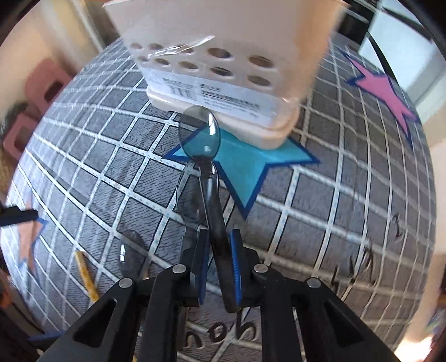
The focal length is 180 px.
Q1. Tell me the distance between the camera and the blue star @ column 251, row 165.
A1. 14.6 cm

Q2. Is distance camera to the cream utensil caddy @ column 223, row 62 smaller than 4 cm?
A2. no

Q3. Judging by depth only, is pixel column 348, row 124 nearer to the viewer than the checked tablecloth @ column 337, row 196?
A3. no

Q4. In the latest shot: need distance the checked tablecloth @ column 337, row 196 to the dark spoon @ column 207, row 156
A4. 12.1 cm

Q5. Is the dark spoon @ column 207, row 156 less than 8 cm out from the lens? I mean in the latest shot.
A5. no

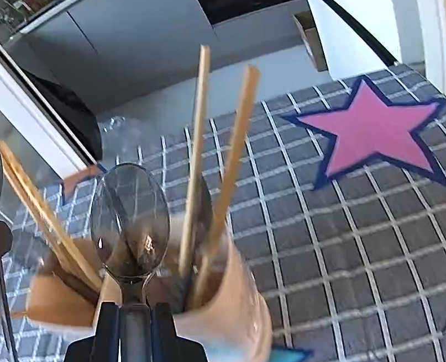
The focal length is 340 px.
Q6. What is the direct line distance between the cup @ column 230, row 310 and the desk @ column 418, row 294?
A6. 18.3 cm

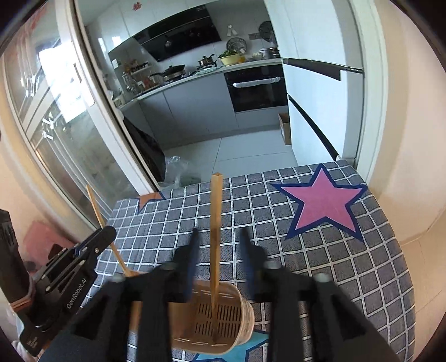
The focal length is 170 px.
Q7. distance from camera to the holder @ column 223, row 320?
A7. 20.7 cm

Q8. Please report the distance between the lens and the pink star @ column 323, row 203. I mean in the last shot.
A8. 31.9 cm

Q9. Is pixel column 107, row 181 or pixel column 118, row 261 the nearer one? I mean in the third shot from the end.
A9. pixel column 118, row 261

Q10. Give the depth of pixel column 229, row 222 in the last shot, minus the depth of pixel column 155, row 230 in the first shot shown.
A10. 23.4 cm

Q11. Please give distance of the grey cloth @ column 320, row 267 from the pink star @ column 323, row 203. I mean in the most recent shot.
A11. 14.5 cm

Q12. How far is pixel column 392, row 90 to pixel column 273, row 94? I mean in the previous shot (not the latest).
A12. 117.9 cm

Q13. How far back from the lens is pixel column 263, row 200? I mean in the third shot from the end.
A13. 13.6 cm

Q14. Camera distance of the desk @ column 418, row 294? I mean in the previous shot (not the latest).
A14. 25.1 cm

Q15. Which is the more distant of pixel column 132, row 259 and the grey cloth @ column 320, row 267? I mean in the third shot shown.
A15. pixel column 132, row 259

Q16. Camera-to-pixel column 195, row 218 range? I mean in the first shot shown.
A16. 13.2 cm

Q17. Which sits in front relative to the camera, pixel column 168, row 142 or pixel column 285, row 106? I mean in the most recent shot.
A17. pixel column 285, row 106

